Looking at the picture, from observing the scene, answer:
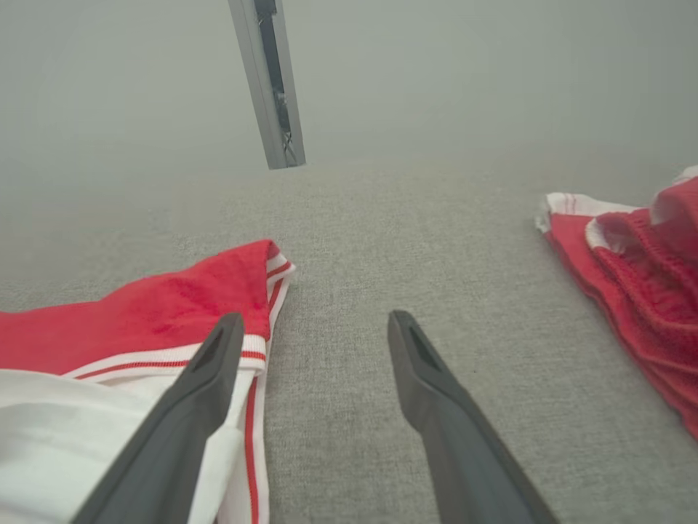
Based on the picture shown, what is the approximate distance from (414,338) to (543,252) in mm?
166

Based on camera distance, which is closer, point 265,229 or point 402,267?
point 402,267

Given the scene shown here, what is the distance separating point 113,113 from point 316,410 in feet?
2.12

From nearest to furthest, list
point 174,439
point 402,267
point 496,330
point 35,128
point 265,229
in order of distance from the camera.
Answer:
point 174,439 → point 496,330 → point 402,267 → point 265,229 → point 35,128

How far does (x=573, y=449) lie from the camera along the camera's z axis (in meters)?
0.14

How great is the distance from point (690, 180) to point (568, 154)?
0.16 meters

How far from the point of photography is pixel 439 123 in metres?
0.64

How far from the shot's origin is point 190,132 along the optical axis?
605 mm

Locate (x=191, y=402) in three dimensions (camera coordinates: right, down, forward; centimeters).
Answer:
(-3.4, 3.0, 7.2)

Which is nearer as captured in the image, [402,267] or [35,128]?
[402,267]

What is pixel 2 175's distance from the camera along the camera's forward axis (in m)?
0.60

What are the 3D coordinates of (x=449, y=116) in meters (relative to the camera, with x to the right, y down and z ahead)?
(0.164, -0.240, 0.633)

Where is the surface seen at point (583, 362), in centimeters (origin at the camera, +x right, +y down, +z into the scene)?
(10.4, 4.5, 16.6)

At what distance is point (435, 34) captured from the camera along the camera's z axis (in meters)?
0.56

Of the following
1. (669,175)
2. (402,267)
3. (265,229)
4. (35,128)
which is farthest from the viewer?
(35,128)

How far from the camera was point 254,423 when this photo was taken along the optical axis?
0.466 feet

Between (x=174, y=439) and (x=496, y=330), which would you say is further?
(x=496, y=330)

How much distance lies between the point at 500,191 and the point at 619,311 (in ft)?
0.45

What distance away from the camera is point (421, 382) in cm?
8.3

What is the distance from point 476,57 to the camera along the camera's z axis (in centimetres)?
58.3

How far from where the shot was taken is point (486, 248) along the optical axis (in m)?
0.23

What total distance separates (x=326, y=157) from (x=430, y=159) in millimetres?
349
